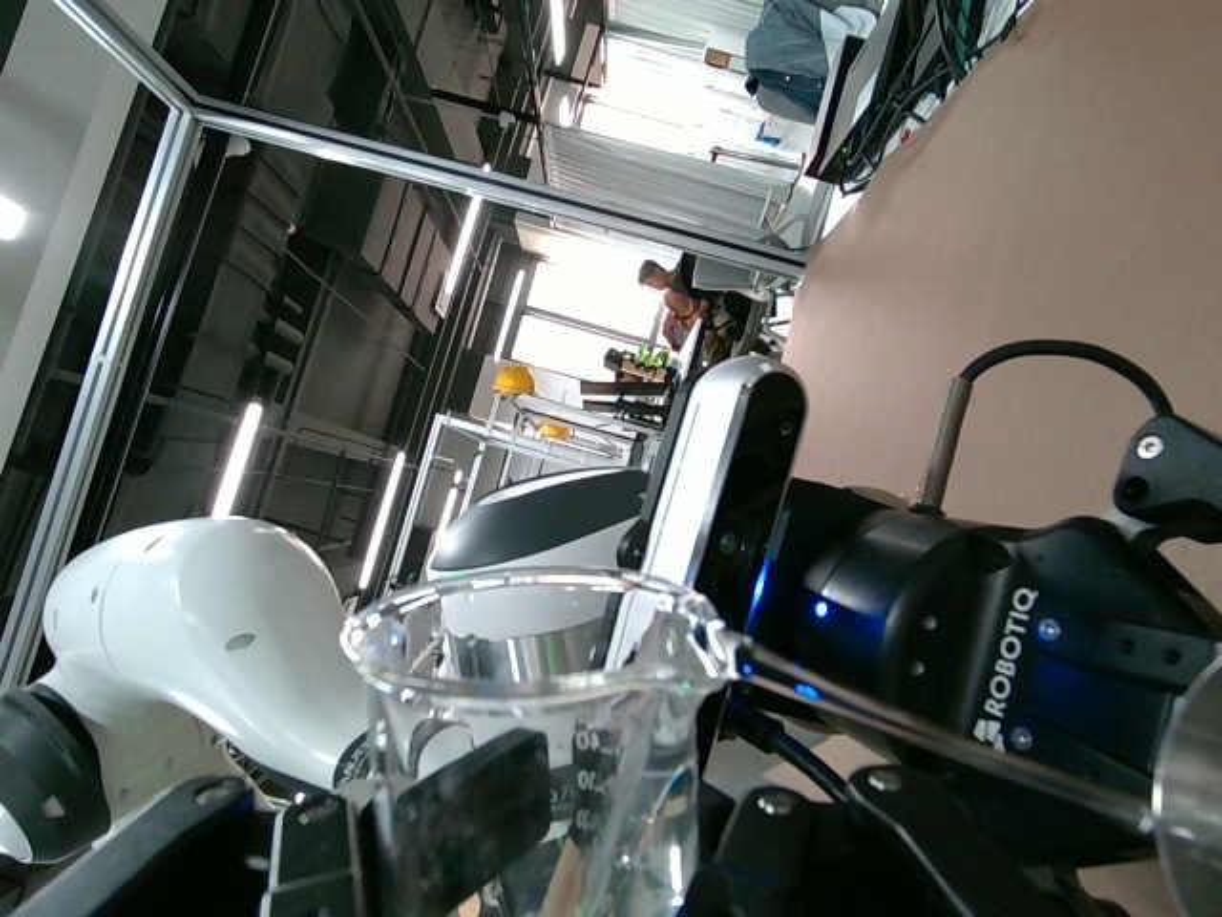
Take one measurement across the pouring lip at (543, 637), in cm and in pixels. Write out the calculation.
Real span ~ 5.3 cm
Endpoints: (340, 637), (699, 637)
Apparent span = 699 - 340 = 359 px
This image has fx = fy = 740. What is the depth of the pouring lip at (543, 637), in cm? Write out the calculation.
Distance = focal length * real span / apparent span = 740 * 5.3 / 359 = 10.9 cm
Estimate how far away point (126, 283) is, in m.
1.243
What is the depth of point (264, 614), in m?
0.335
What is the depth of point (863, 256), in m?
0.959
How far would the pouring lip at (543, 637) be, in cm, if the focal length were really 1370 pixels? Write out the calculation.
Distance = focal length * real span / apparent span = 1370 * 5.3 / 359 = 20.2 cm
